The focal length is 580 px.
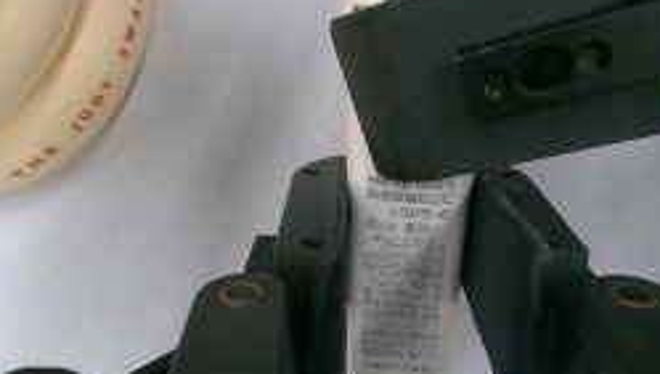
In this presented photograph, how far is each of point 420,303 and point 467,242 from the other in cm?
1.4

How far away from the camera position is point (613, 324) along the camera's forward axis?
6.5cm

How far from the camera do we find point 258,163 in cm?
15.2

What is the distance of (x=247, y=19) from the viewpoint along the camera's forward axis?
6.15 inches

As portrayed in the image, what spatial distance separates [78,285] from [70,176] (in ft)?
0.093

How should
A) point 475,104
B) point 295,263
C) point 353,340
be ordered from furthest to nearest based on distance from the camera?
point 353,340 > point 295,263 > point 475,104

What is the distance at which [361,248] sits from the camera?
0.098m

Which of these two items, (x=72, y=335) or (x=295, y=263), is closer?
(x=295, y=263)

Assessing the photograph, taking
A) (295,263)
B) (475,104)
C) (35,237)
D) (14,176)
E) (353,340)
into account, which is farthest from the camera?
(35,237)

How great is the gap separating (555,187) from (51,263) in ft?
0.436

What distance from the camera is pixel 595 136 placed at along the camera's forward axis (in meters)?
0.064

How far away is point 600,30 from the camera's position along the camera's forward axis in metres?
0.057

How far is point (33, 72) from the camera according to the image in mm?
109

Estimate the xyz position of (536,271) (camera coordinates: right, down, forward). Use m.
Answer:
(0.029, 0.012, 0.077)

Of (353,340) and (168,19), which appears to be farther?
(168,19)

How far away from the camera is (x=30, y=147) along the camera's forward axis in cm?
12.9

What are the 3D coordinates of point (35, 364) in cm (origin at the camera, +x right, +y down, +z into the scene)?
(-7.5, 4.6, 15.0)

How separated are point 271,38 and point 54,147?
0.197 feet

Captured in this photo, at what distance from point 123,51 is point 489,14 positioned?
0.338ft

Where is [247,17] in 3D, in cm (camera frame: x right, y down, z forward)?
(-2.2, -4.5, 15.6)

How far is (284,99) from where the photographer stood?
15.4 centimetres

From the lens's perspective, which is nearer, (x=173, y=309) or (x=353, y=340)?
(x=353, y=340)

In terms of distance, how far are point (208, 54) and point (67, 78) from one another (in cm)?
4.1
